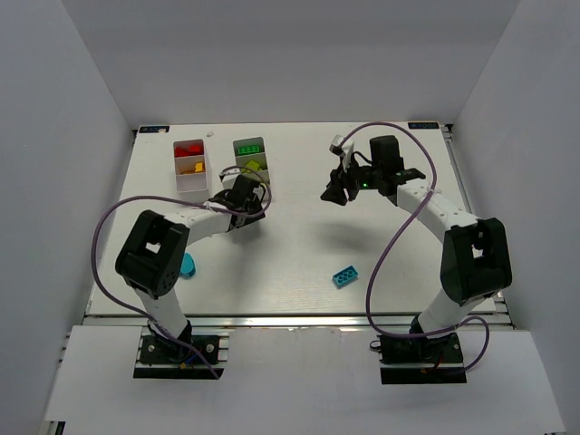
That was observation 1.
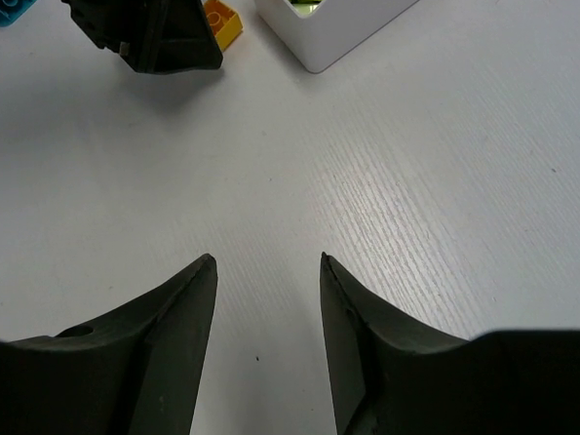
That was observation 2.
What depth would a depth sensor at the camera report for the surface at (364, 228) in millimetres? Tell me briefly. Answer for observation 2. I'd estimate 293 millimetres.
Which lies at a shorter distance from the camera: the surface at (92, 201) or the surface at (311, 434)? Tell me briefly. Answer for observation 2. The surface at (311, 434) is in front.
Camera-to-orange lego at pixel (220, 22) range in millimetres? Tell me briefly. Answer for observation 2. I'd estimate 325 millimetres.
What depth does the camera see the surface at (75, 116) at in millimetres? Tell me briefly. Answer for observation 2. It's 351 millimetres away.
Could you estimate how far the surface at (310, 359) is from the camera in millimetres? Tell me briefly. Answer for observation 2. I'd estimate 279 millimetres.
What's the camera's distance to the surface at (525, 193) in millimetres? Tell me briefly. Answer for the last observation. Close to 282 millimetres.
